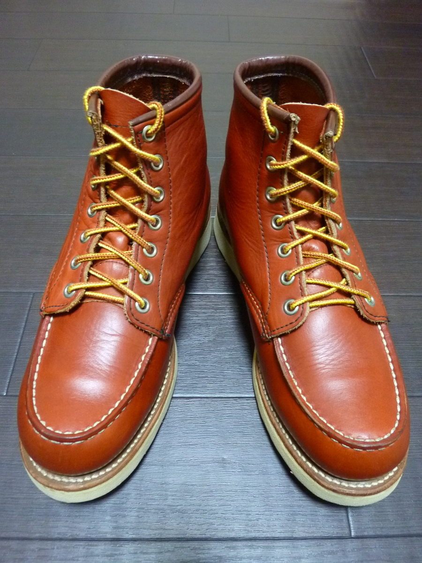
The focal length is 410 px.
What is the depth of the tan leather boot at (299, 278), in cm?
30.3
